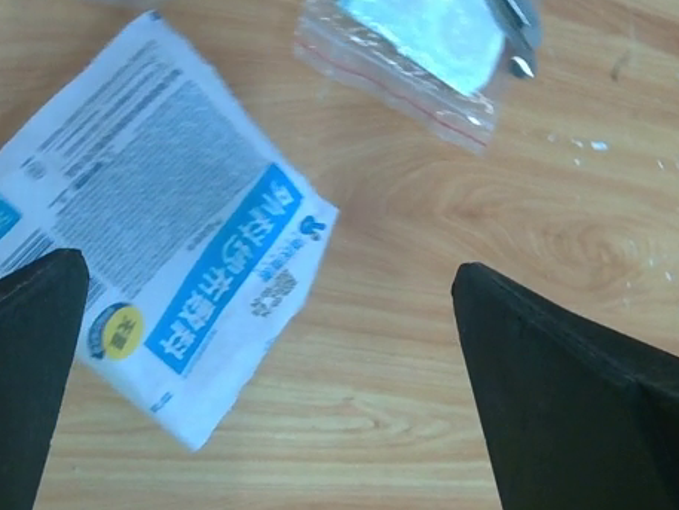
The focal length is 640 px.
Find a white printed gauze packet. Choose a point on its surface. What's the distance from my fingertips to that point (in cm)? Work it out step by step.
Where the fingertips would meet: pixel (266, 275), depth ≈ 14.9 cm
White printed gauze packet: pixel (141, 177), depth ≈ 19.7 cm
Forward = object depth − fingertip depth = 19.7 − 14.9 = 4.8 cm
Right of the fingertips ≈ -3.9 cm
Down from the fingertips ≈ -2.4 cm
Straight-line distance = √(forward² + right² + down²) = √(4.8² + (-3.9)² + (-2.4)²) = 6.6 cm
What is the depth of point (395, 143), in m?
0.244
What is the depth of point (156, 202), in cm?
19.9
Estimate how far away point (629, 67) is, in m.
0.277
